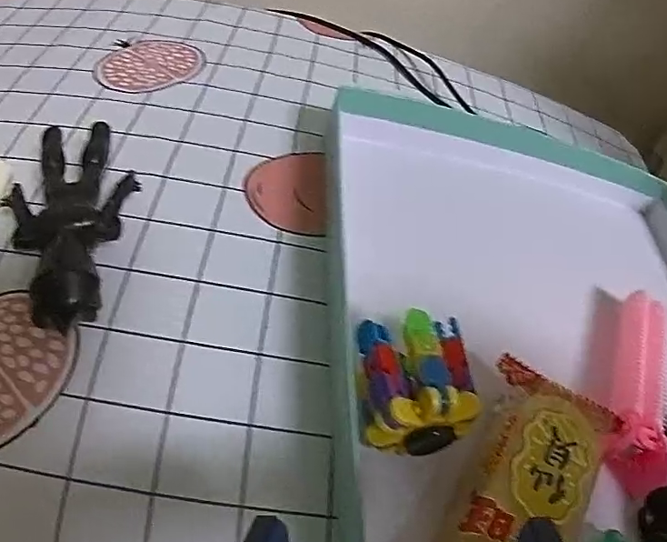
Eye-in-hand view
When you look at this photo, can you tell me which of the two, the yellow snack packet seen at <532, 479> or the pink hair roller seen at <639, 373>, is positioned farther away from the camera that took it?
the pink hair roller
When you look at this photo, can you tell me which of the two, the point at <333, 534> or the point at <4, 255>, is positioned farther away from the camera that took it?
the point at <4, 255>
When you look at this photo, can you tell me which of the two, the point at <168, 253> or the colourful block toy seen at <417, 383>, is positioned farther away from the camera that took it?
the point at <168, 253>
When you look at this photo, can you tell me which of the two, the point at <565, 172> or the teal-rimmed white tray seen at <345, 307>, is positioned farther away from the camera that took it?
the point at <565, 172>
